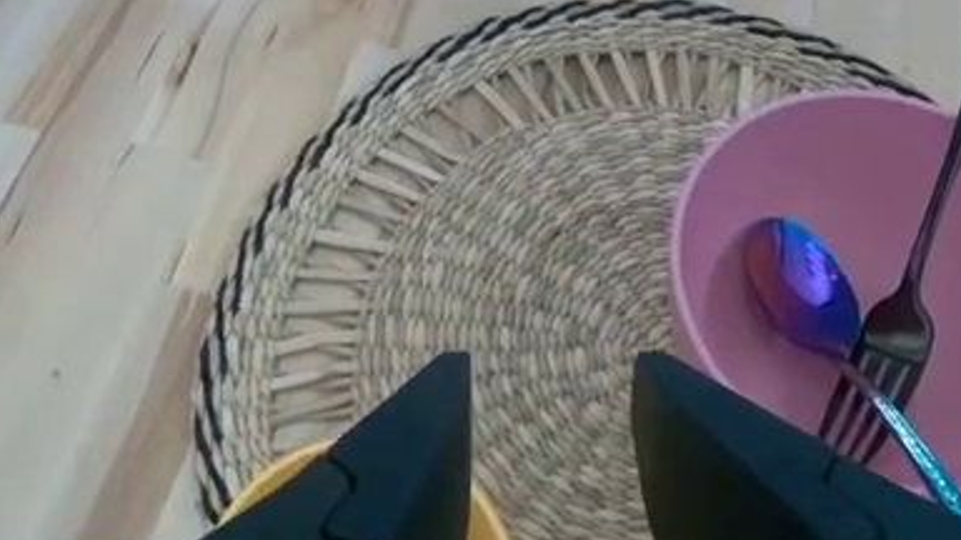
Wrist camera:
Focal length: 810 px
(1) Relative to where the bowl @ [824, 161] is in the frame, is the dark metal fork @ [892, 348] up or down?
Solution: down
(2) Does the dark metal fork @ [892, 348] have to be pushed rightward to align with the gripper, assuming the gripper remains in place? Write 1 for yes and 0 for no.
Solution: 0
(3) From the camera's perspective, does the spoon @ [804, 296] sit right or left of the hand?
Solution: right
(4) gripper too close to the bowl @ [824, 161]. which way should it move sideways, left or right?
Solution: left
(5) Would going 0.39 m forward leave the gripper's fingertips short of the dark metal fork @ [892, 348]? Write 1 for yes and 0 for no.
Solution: 0
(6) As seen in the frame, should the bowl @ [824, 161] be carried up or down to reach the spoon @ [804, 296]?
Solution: down
